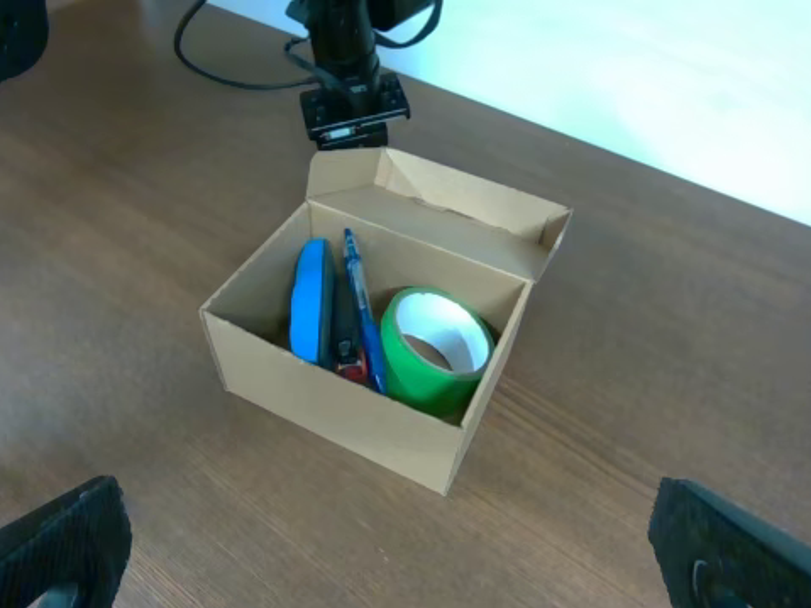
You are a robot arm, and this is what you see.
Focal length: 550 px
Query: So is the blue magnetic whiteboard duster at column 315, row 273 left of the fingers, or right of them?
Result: Left.
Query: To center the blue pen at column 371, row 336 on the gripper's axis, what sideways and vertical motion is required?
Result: Left: 0.019 meters; down: 0.116 meters.
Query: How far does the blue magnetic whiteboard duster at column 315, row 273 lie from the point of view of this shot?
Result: 0.425 meters.
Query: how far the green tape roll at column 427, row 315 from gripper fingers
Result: 0.347 meters.
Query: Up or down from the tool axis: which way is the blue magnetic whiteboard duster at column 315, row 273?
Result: Down.
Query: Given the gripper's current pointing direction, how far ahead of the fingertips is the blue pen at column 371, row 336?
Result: 0.279 meters.
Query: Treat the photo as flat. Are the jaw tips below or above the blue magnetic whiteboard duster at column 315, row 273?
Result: Below.
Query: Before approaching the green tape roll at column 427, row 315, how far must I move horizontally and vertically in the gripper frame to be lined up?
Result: Right: 0.024 meters; down: 0.121 meters.
